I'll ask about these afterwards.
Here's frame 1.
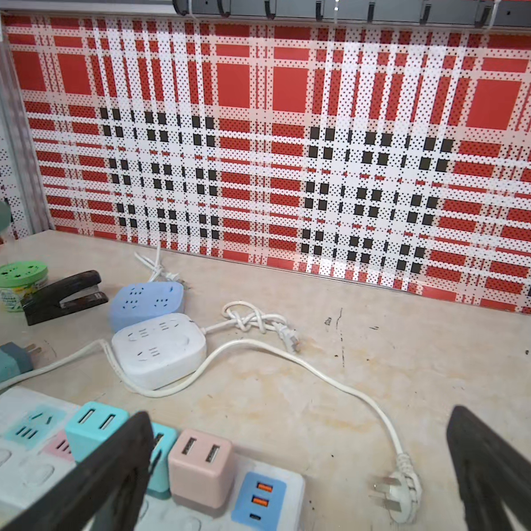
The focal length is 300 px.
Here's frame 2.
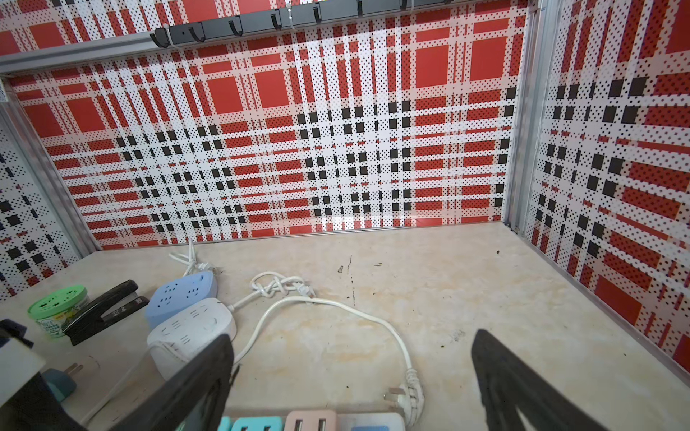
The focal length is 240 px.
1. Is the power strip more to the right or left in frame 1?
left
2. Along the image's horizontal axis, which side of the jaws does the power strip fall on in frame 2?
left
